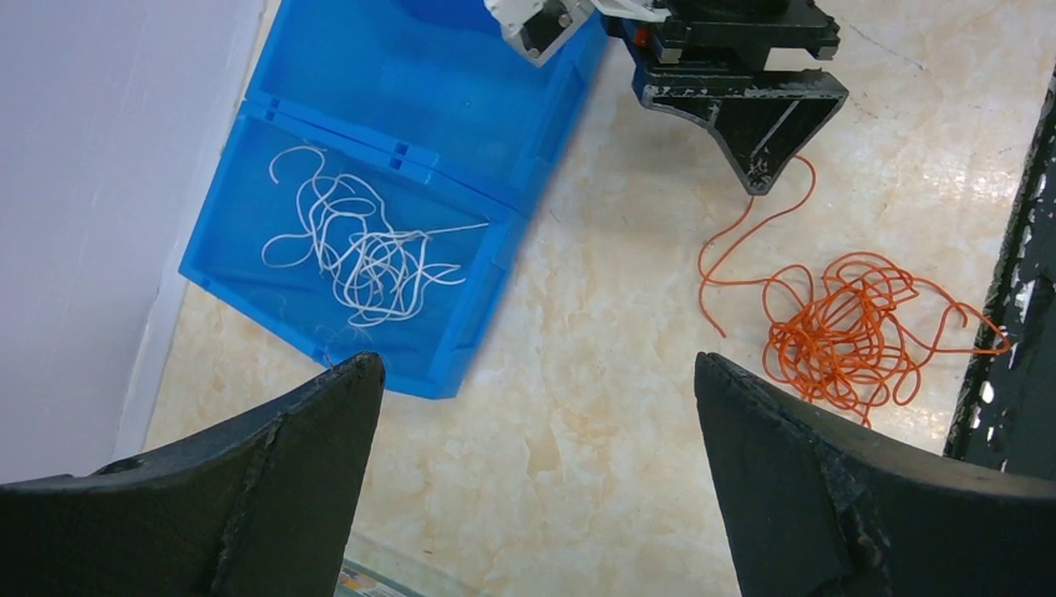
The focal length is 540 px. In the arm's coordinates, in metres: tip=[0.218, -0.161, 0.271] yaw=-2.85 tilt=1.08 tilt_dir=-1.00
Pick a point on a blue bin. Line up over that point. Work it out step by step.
Blue bin: pixel (394, 83)
Going straight down, the gripper lands at: (702, 373)
Error right in the image ≈ -0.270 m
Error up in the image ≈ 0.273 m
Image right, in the arm's axes = (cos(yaw), sin(yaw)) = (cos(-2.85), sin(-2.85)) = (-0.958, -0.287)
Image up, in the arm's axes = (-sin(yaw), cos(yaw)) = (0.287, -0.958)
Move = error right · image right + error up · image up = -0.270 · (-0.958, -0.287) + 0.273 · (0.287, -0.958) = (0.337, -0.184) m
Goal = tip + move = (0.218, -0.161) + (0.337, -0.184) = (0.555, -0.345) m
Distance to move = √(0.337² + (-0.184)²) = 0.384 m
Lined up to begin with (within 0.02 m)? 0.384 ≥ 0.02, so no
